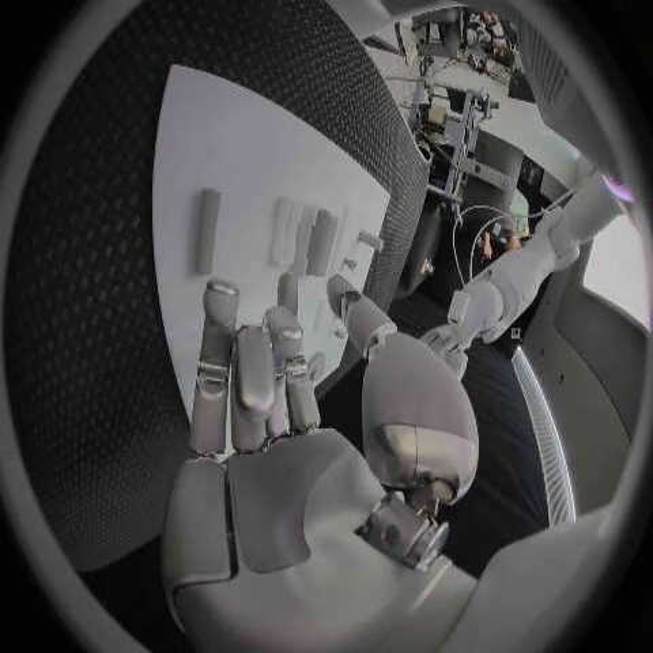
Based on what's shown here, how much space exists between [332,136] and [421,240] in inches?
52.64

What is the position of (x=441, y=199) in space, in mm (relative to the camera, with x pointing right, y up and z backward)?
(863, 723, -1030)

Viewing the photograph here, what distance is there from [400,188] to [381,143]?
153 mm

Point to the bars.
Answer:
(309,241)

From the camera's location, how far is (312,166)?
0.168 meters

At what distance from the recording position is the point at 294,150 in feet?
0.473

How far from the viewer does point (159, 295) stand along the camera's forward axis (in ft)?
0.353

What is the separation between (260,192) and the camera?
0.141m

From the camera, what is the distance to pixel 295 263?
213 millimetres

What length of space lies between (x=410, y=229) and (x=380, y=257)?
236 mm

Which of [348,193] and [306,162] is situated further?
[348,193]

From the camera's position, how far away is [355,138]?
0.197m

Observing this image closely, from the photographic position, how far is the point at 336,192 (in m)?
0.213

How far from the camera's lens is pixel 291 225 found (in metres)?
0.184

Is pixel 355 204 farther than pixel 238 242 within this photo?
Yes

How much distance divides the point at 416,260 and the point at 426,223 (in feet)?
0.802

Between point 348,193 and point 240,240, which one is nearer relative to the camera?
point 240,240

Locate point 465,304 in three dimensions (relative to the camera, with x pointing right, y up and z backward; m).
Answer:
(0.258, 0.030, -0.266)
